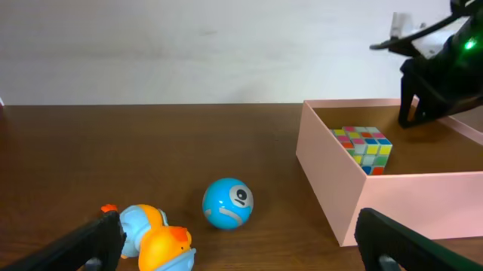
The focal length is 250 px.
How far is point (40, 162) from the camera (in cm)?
39.8
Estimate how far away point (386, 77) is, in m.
0.608
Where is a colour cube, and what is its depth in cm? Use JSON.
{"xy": [367, 146], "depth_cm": 34.9}
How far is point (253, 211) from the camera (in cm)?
31.6
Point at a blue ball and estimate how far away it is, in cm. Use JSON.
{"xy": [229, 196], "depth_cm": 26.2}
